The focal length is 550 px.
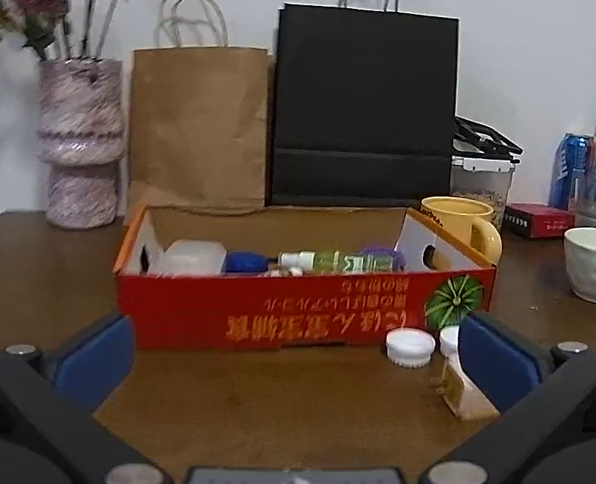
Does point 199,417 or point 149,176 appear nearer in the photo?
point 199,417

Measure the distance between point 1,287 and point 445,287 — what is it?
449mm

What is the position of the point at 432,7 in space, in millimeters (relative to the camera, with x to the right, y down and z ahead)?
(216, -371, 807)

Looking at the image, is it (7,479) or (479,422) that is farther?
(479,422)

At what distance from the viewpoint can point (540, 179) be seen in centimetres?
91.2

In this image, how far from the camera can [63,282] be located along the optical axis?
56.4 cm

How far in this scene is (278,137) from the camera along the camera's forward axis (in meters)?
0.742

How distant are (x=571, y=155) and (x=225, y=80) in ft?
1.925

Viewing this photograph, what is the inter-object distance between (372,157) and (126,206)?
367 mm

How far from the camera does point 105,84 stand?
0.705m

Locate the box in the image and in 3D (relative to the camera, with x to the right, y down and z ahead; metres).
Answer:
(301,317), at (0.003, 0.062, 0.454)

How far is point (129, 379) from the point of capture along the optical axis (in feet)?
1.302

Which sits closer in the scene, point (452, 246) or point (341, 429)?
point (341, 429)

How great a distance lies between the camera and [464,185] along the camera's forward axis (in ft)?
2.587

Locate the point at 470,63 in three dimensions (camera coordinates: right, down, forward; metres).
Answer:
(0.284, -0.286, 0.839)

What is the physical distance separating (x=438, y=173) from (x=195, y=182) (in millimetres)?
347

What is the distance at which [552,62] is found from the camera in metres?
0.847

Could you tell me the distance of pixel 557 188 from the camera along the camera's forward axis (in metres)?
0.893
